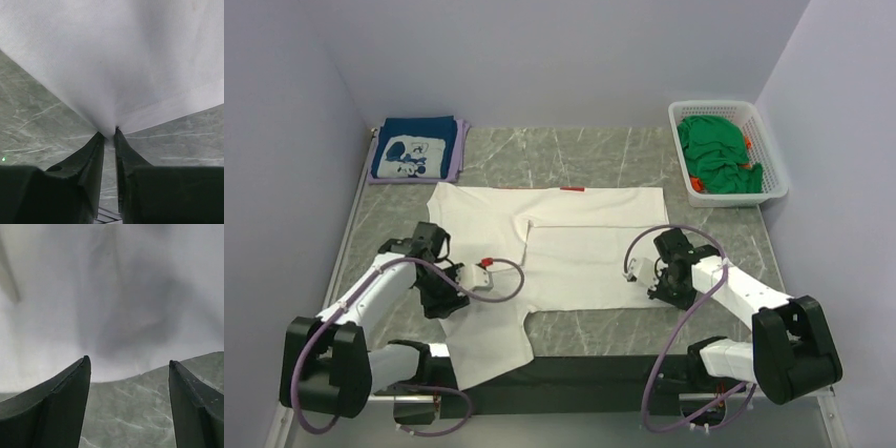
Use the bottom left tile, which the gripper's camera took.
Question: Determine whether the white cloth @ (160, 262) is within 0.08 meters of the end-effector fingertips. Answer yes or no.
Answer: yes

